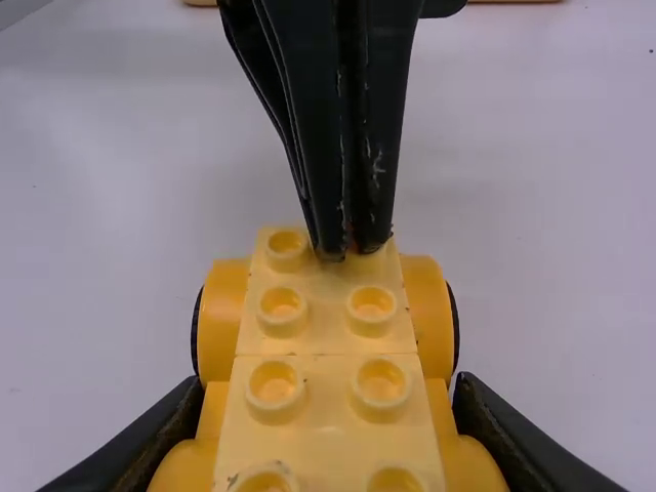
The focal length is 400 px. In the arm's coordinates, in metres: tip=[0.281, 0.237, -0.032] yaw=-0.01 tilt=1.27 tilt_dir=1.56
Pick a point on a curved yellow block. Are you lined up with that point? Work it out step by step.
Curved yellow block: at (223, 291)
Spot straight below the gripper: (332, 398)
Gap right in the image ≈ -0.024 m
Gap up in the image ≈ 0.014 m
Image right, in the arm's axes = (cos(yaw), sin(yaw)) = (cos(-0.01), sin(-0.01)) = (1.000, -0.010)
Image up, in the arm's axes = (-sin(yaw), cos(yaw)) = (0.010, 1.000)
Move = gap right × image right + gap up × image up = -0.024 × (1.000, -0.010) + 0.014 × (0.010, 1.000) = (-0.024, 0.014) m
New position = tip + move = (0.281, 0.237) + (-0.024, 0.014) = (0.257, 0.251) m
Distance to move = √((-0.024)² + 0.014²) = 0.028 m
Lined up (within 0.02 m)? 0.028 ≥ 0.02, so no
